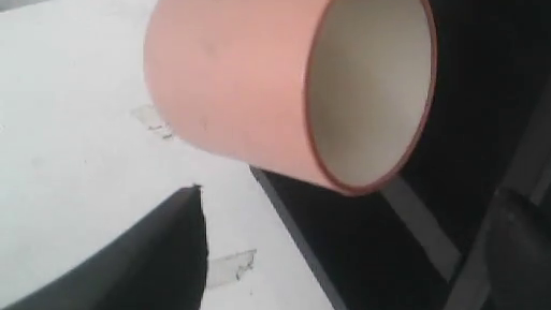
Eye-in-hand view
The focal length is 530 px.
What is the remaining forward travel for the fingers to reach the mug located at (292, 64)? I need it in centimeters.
5.3 centimeters.
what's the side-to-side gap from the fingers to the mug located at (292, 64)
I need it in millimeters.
Close to 17 millimeters left.
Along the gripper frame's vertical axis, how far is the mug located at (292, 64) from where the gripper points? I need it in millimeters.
The gripper should go 21 millimeters up.
